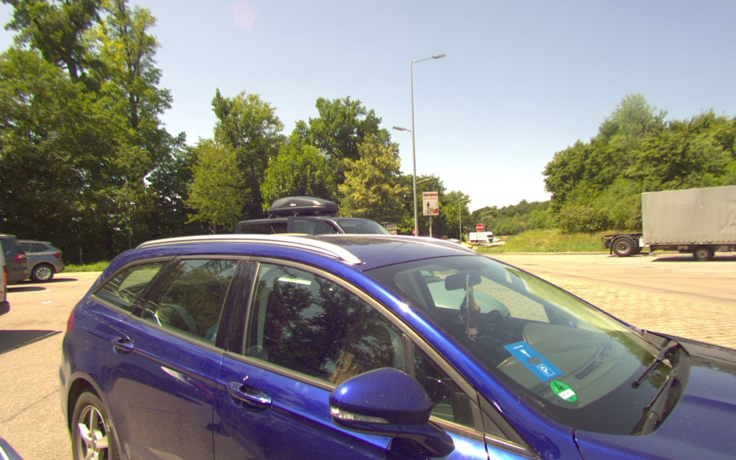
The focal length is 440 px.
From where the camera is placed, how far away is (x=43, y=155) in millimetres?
23755

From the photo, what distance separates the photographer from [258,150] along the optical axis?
48.7 meters

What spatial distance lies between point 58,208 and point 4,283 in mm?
24658

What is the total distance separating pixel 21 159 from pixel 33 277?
42.2 feet

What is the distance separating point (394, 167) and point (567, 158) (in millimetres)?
32901

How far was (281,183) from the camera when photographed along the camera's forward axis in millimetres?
34557

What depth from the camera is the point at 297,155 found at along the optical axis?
36997 mm

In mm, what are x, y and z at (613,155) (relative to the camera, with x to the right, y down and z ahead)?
(26234, -7763, 48229)

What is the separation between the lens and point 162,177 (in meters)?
39.3

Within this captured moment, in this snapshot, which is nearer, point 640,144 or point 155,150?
point 155,150

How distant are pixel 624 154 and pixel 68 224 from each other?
52.7 metres

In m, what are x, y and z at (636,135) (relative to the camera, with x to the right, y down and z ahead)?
(26.99, -9.29, 45.55)

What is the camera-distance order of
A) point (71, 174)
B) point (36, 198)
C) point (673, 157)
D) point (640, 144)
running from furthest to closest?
point (640, 144) → point (673, 157) → point (71, 174) → point (36, 198)

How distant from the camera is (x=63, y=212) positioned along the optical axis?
24.0 metres

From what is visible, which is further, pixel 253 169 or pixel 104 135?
pixel 253 169

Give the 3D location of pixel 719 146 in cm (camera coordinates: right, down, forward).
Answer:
(2819, -651, 3662)

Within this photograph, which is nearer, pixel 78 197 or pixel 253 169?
pixel 78 197

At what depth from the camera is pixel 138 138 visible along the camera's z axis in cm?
3411

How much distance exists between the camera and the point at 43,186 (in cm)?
2404

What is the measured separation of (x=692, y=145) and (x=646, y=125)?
218 inches

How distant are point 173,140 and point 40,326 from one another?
39196 mm

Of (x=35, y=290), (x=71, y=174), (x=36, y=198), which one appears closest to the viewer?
(x=35, y=290)

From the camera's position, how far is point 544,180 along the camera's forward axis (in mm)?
50068
